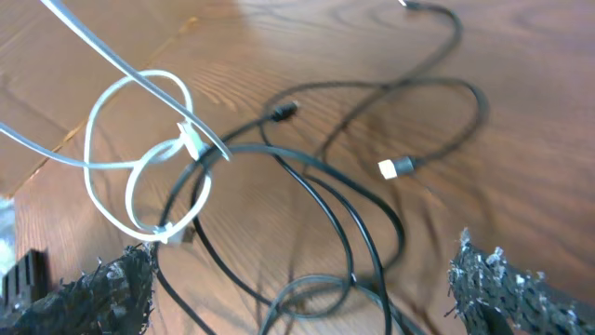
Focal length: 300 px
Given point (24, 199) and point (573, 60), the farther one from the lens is point (24, 199).
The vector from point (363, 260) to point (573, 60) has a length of 26.5 cm.
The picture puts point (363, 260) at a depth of 26.0 cm.
